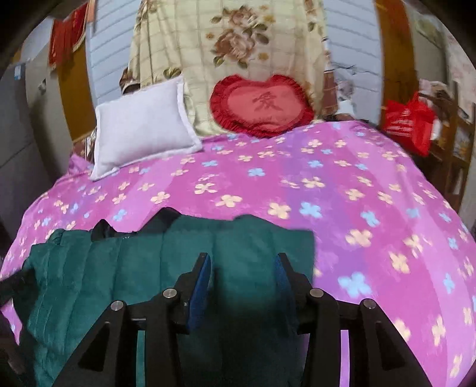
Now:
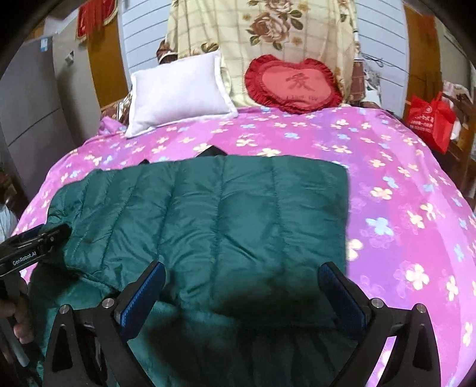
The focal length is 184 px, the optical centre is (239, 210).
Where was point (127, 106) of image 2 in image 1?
[94, 142]
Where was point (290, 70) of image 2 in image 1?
[257, 90]
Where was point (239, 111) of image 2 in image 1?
[203, 141]
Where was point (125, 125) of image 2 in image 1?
[93, 164]
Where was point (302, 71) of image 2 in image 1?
[269, 90]
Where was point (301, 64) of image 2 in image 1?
[268, 82]
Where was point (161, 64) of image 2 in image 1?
[124, 95]
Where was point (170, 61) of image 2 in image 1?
[132, 92]
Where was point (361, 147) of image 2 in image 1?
[335, 175]
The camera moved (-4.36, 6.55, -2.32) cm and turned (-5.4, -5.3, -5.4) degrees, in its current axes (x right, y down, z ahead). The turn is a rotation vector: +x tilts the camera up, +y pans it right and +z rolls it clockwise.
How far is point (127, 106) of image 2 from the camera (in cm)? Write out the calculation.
Same point in image 1: (94, 142)
Lens distortion: too large to triangulate
Depth: about 67.1 cm
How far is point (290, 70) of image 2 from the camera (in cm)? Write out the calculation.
Same point in image 1: (257, 90)
Lens distortion: too large to triangulate
Depth: about 63.8 cm
